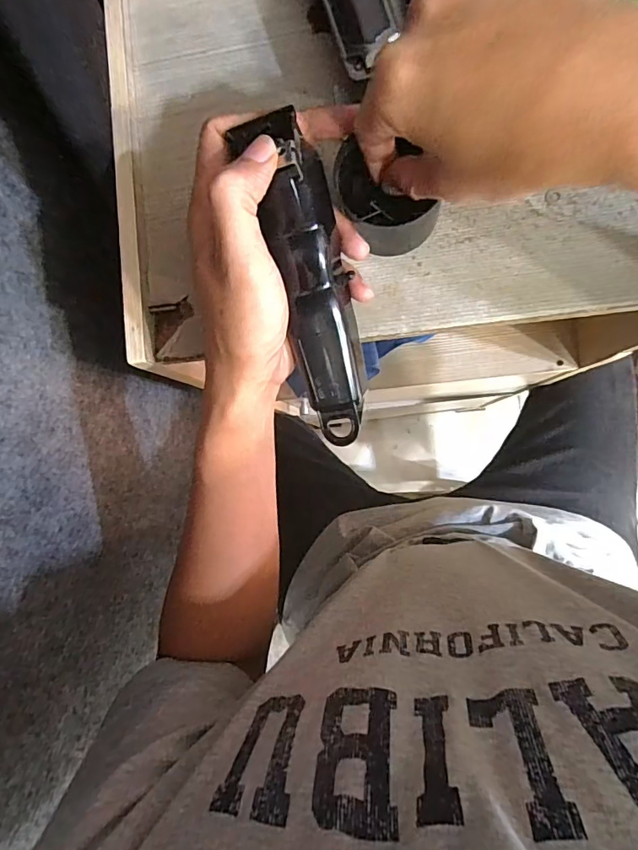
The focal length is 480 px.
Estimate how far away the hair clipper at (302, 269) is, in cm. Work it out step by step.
Endpoints: (251, 118), (357, 437)
True size ~ 18.5 cm
Apparent size = sqrt((357 - 251)**2 + (437 - 118)**2) = 336 px
Distance from the camera = focal length * true size / apparent size = 480 * 18.5 / 336 = 26.4 cm
